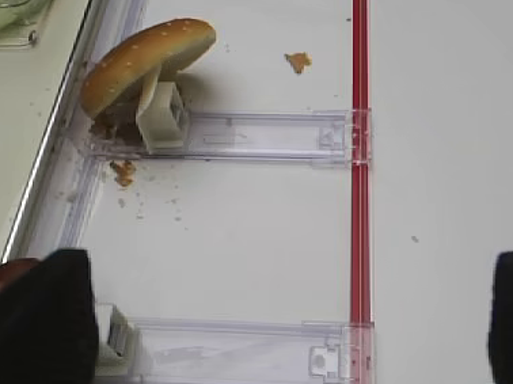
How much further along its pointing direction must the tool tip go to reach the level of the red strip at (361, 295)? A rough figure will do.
19 centimeters
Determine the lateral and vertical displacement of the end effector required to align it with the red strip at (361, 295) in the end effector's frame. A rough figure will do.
4 centimeters to the right, 14 centimeters down
